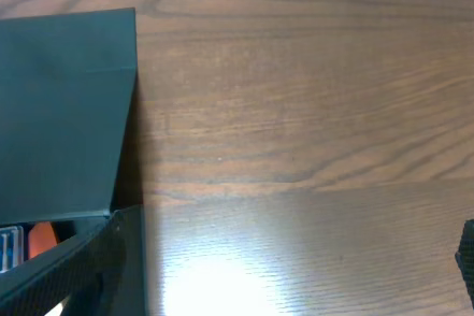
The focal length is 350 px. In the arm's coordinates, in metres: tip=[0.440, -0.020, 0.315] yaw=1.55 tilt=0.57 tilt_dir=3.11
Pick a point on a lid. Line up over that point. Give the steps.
Lid: at (38, 129)
Spot straight below the gripper: (288, 188)
Offset right in the image ~ -0.281 m
Offset up in the image ~ 0.063 m
Image right, in the arm's axes = (cos(yaw), sin(yaw)) = (cos(1.55), sin(1.55)) = (0.021, 1.000)
Image up, in the arm's axes = (-sin(yaw), cos(yaw)) = (-1.000, 0.021)
Move = offset right * image right + offset up * image up = -0.281 * (0.021, 1.000) + 0.063 * (-1.000, 0.021) = (-0.069, -0.280) m
New position = tip + move = (0.440, -0.020) + (-0.069, -0.280) = (0.371, -0.300) m
Distance to move = sqrt((-0.069)**2 + (-0.280)**2) = 0.288 m
Lined up before the move (within 0.02 m)? 0.288 >= 0.02, so no
